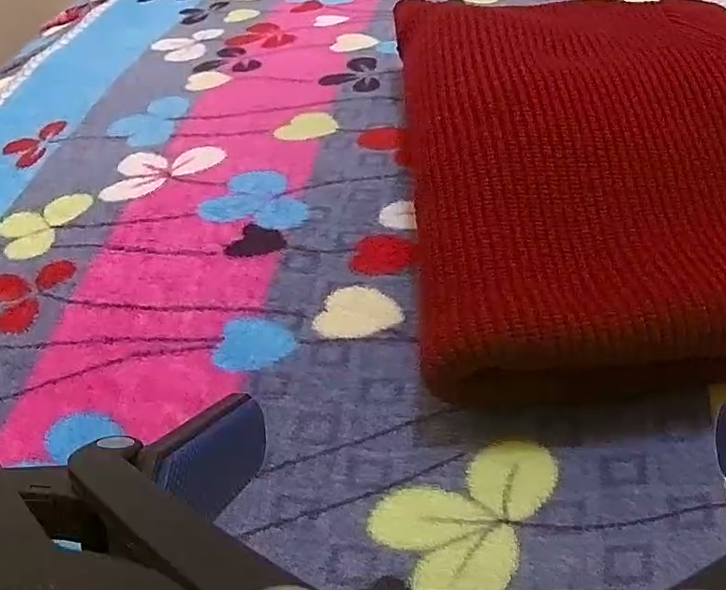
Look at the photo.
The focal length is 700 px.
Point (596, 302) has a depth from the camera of 25.3 centimeters.
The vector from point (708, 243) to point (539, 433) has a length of 10.6 centimeters.
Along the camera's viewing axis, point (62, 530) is 9.1 centimeters out.
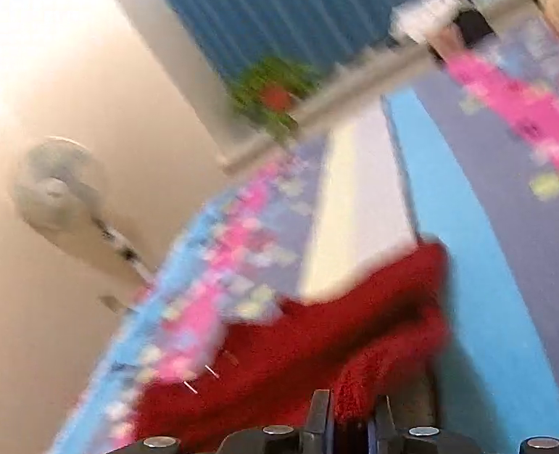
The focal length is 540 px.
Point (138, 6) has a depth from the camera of 240.6 centimeters.
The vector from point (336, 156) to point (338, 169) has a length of 13.8 centimeters.
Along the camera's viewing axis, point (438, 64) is 208.5 centimeters out.
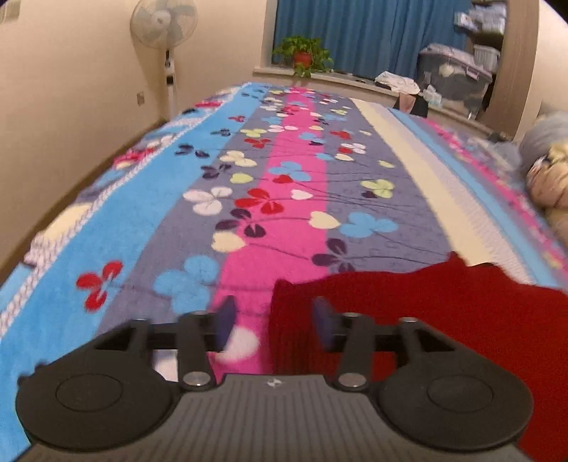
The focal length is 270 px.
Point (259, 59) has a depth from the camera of 152.0 centimeters.
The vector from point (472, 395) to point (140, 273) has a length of 27.6 centimeters.
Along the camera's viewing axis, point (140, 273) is 24.4 centimeters out.
